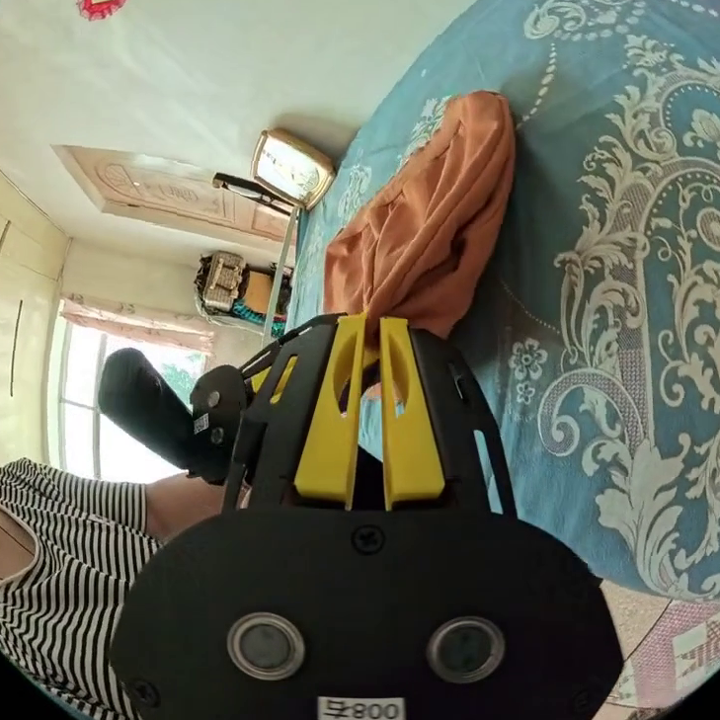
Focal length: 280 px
> So is the spot at [128, 231] further from the camera than 150 centimetres, would you say?
yes
> Which is the closer of the two, the spot at [475, 111] or the spot at [314, 178]?
the spot at [475, 111]
> What is the true 3D distance from the spot at [128, 231] to the spot at [475, 111]? Spell it out.
three hundred sixty-four centimetres
